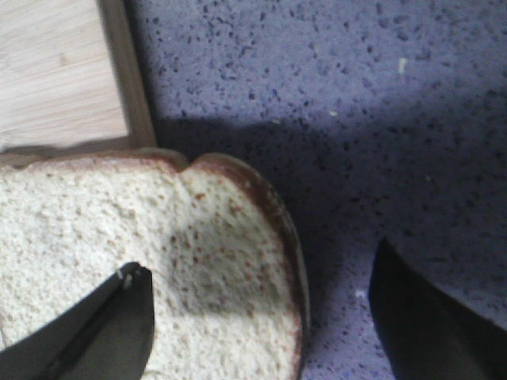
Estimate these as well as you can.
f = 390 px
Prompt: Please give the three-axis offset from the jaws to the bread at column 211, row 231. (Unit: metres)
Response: left 0.016, up 0.011, forward 0.015

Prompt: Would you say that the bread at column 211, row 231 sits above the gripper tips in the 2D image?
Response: yes

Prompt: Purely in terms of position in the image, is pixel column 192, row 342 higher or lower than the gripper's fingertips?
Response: lower

